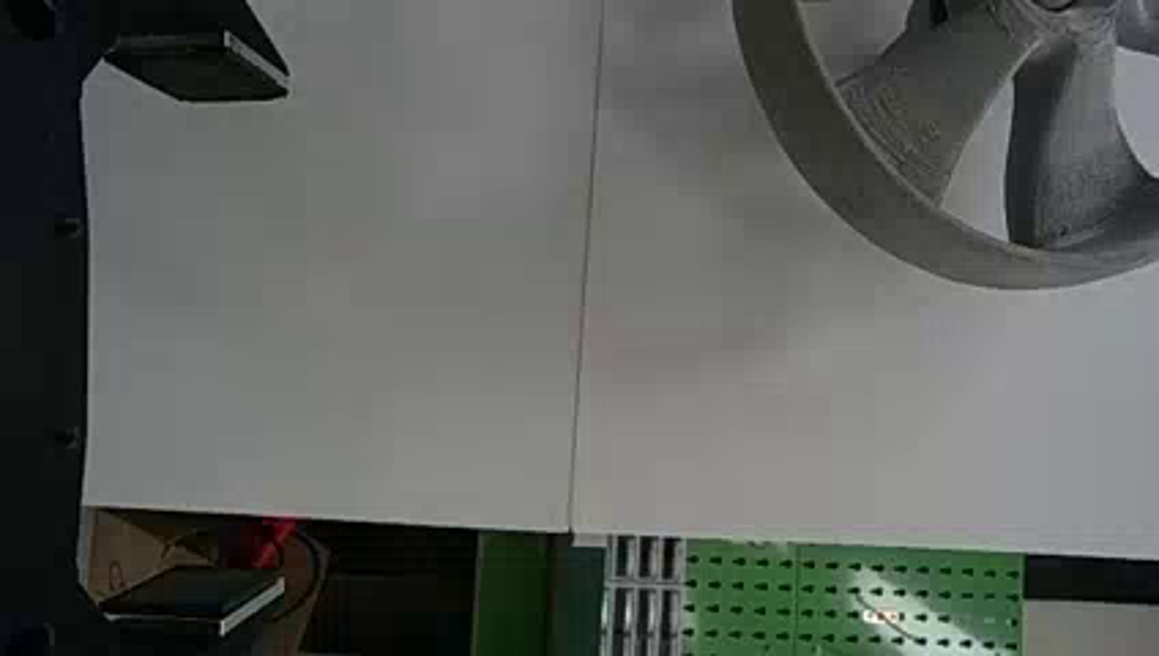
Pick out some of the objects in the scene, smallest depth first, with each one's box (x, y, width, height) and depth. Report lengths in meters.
1. gray spoked wheel: [733, 0, 426, 290]; 0.270 m
2. cardboard box: [87, 511, 244, 145]; 0.631 m
3. green perforated panel: [683, 541, 339, 115]; 1.214 m

